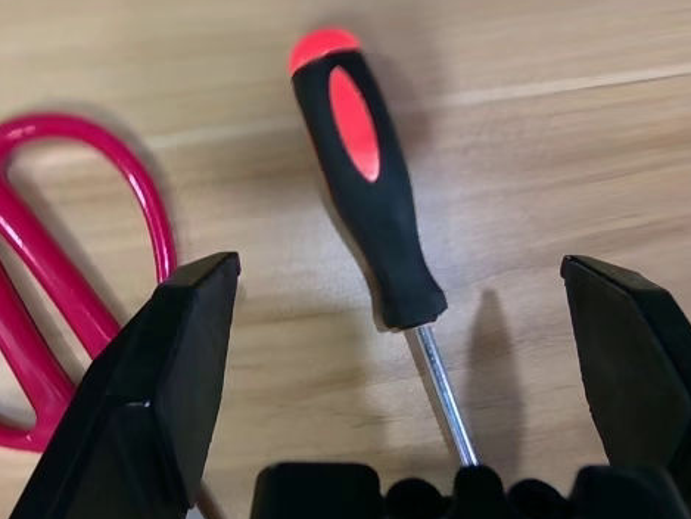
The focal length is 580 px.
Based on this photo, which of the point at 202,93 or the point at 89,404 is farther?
the point at 202,93

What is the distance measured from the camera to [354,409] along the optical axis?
0.542ft

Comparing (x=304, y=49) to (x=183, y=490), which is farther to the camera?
(x=304, y=49)

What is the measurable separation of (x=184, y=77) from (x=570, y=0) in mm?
123

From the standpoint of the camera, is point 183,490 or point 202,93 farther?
point 202,93

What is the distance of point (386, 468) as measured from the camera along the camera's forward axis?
16.4 centimetres

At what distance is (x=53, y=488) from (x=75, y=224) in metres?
0.12

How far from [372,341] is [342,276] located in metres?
0.02

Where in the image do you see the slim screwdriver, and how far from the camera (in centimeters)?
(370, 190), 15.5 centimeters

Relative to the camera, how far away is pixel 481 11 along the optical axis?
17.8 centimetres

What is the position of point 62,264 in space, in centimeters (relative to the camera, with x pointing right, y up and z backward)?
(-8.1, -0.1, -16.8)

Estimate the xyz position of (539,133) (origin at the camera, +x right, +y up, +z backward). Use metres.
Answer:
(0.059, 0.038, -0.174)

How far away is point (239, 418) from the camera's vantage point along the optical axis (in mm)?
165

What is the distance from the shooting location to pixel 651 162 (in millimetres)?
173

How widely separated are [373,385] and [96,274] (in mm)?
86

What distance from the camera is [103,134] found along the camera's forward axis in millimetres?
170

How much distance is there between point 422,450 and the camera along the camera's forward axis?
0.539ft

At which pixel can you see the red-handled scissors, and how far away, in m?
(52, 276), 0.166 m

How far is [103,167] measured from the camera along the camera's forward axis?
6.81 inches
